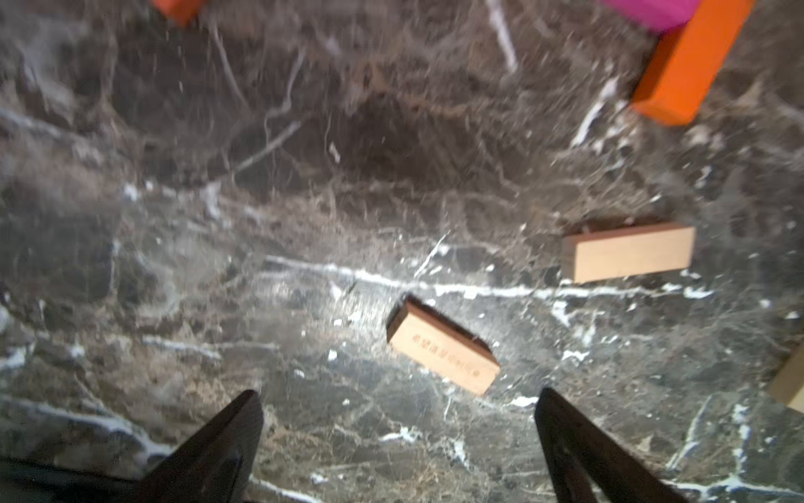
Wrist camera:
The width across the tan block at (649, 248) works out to 28 mm.
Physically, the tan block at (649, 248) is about 79 mm in length.
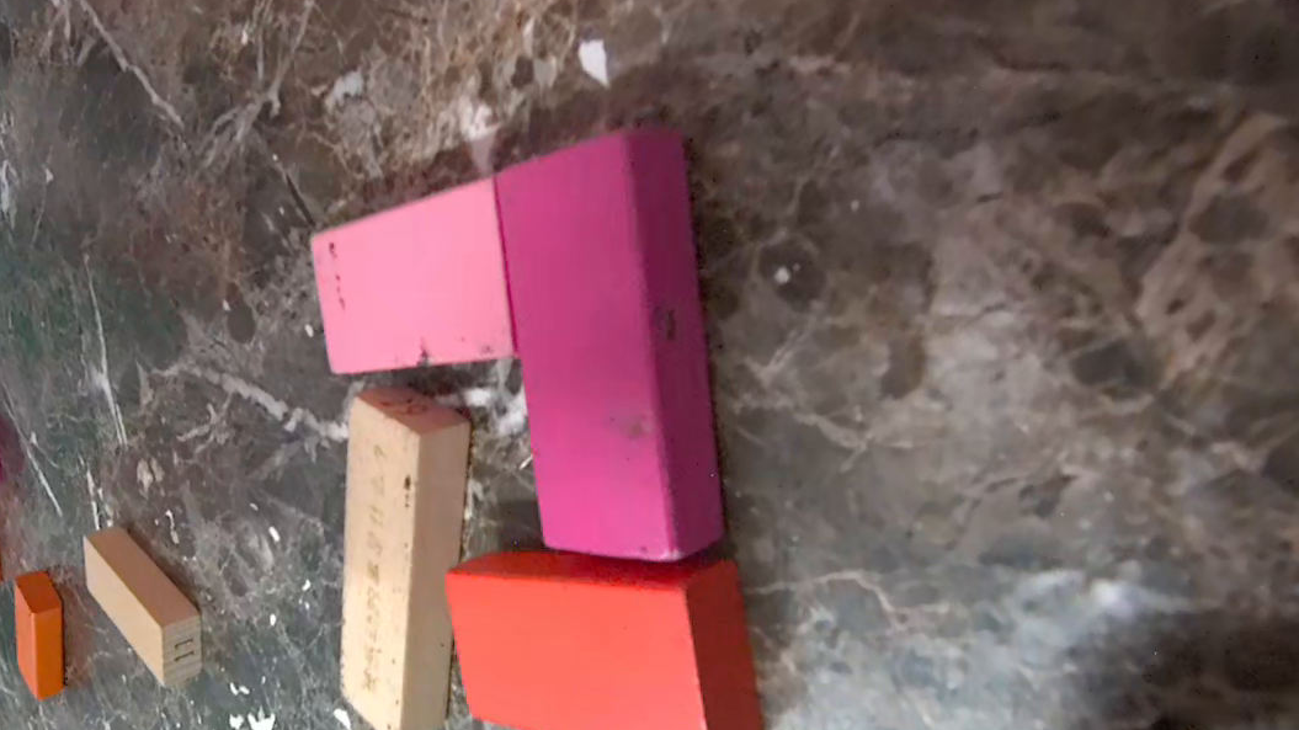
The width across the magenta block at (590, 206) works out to 31 mm.
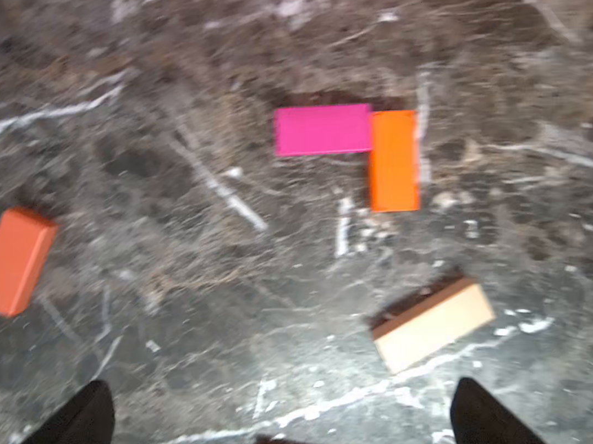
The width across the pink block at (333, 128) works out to 28 mm.
